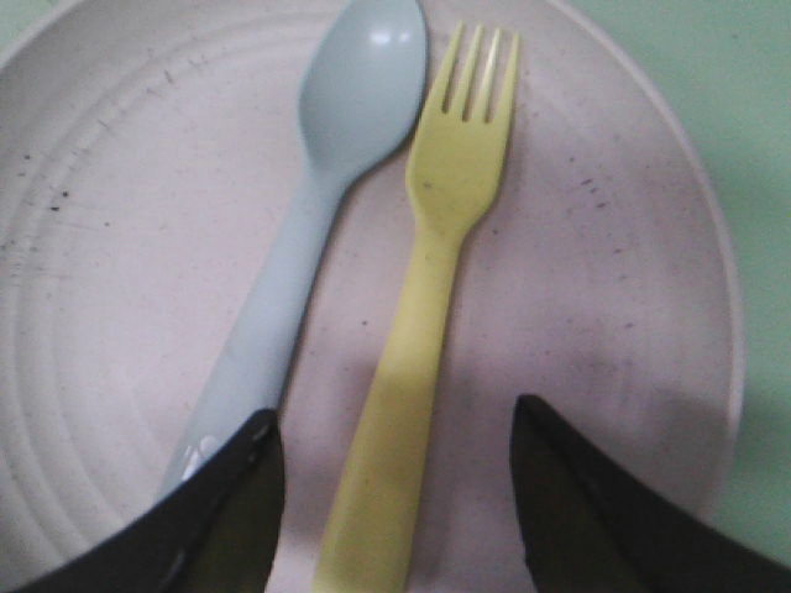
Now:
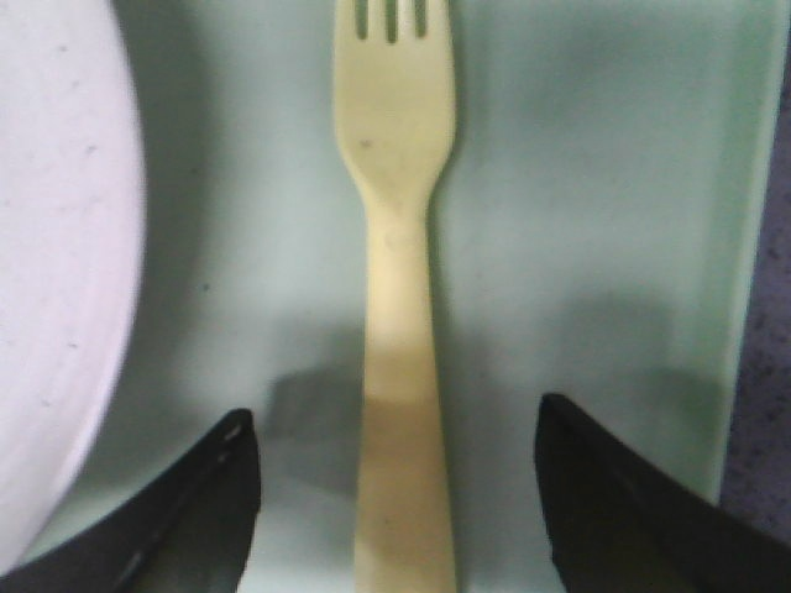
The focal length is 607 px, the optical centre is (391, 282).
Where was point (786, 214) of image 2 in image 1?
out of view
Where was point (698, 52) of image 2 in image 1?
out of view
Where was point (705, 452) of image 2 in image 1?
out of view
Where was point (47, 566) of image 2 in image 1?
on the gripper
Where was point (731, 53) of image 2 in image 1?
out of view
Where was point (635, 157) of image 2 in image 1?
out of view
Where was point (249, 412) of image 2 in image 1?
on the gripper
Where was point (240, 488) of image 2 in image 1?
on the gripper
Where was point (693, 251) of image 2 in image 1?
out of view
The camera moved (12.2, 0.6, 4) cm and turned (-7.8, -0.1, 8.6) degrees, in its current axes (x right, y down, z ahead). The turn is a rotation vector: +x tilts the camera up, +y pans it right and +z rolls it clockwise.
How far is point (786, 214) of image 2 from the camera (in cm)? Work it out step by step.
Same point in image 1: out of view, so can't triangulate
Depth by eye: about 13.4 cm
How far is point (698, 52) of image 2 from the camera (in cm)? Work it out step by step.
Same point in image 1: out of view, so can't triangulate
Depth by eye: about 13.1 cm
